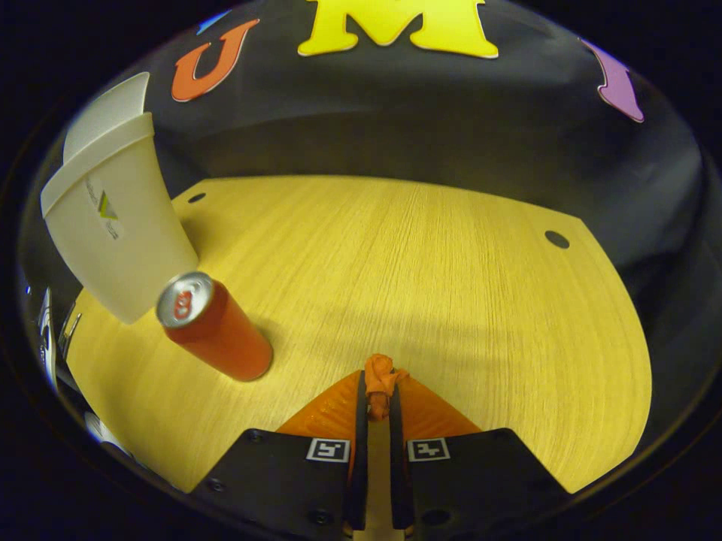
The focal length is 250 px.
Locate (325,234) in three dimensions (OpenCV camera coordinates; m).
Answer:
(-0.054, -0.061, 0.355)

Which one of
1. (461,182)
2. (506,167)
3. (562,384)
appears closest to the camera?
(562,384)

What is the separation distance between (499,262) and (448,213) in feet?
0.489

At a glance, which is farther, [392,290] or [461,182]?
[461,182]

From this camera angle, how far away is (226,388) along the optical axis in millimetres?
182

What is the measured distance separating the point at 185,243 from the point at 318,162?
0.363 m

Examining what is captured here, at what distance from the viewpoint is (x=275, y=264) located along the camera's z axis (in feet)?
1.013

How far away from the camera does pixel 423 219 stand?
0.385 m

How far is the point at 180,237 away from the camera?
268mm

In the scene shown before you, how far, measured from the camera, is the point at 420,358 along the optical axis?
20.9cm

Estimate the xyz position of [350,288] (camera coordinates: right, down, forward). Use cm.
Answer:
(-1.3, 2.4, 27.5)

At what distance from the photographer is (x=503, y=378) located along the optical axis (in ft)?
0.600

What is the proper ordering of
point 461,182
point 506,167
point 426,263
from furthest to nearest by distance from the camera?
point 461,182, point 506,167, point 426,263

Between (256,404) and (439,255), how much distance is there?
0.297 meters

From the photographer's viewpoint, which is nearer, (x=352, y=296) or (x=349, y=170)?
(x=352, y=296)

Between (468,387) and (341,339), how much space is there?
0.442 feet

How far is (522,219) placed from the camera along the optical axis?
15.62 inches

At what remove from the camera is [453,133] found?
1.200 feet

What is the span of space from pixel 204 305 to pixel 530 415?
29.4cm

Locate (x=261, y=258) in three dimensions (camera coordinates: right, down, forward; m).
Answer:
(-0.140, -0.019, 0.318)

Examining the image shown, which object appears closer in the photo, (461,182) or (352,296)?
(352,296)

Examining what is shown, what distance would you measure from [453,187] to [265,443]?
1.856ft

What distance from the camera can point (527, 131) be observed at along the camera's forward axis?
0.300 m
